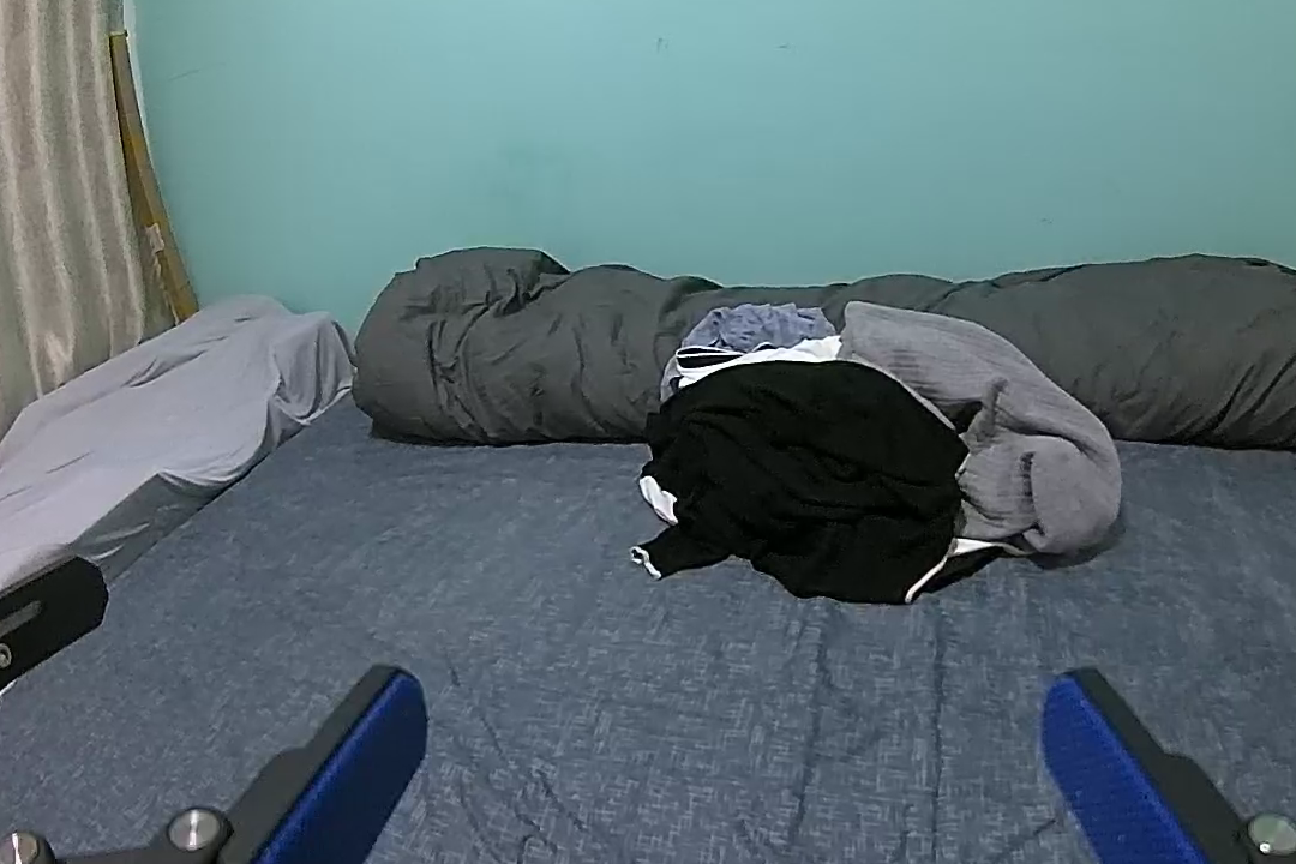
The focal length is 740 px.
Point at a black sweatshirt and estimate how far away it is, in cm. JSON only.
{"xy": [820, 477], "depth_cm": 82.2}
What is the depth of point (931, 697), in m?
0.631
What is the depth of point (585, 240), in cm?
139.3
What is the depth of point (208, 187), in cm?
152.0
